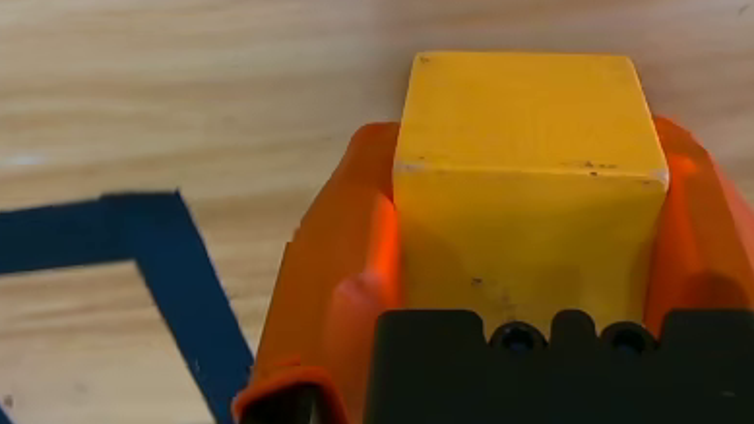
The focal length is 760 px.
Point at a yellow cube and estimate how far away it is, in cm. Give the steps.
Location: (528, 167)
Edge pixels: (394, 193), (667, 193)
Size in the image = 667 - 394 = 273 px
True size: about 4.1 cm
Depth = focal length * true size / size in the image = 760 * 4.1 / 273 = 11.4 cm
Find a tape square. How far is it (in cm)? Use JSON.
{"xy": [41, 332], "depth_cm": 20.2}
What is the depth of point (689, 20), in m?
0.150
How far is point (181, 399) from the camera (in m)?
0.212
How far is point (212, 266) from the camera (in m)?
0.187
